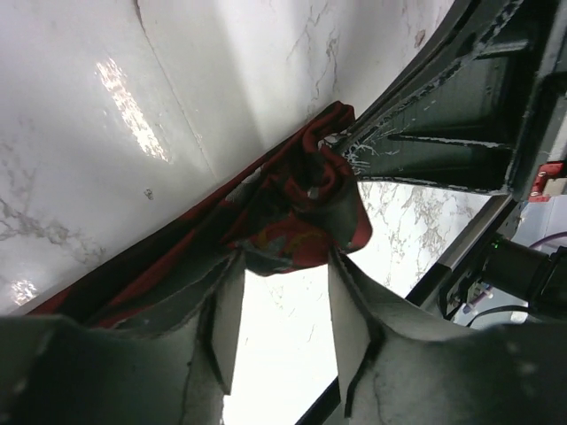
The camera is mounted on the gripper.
Compared with the spot at column 391, row 234, is the spot at column 214, row 166 farther from the camera?
No.
Tell which is farther away: the spot at column 432, row 158 or the spot at column 338, row 297.
spot at column 432, row 158
Now determine: the spot at column 271, row 23 or the spot at column 278, row 296, which is farther from the camera?
spot at column 278, row 296
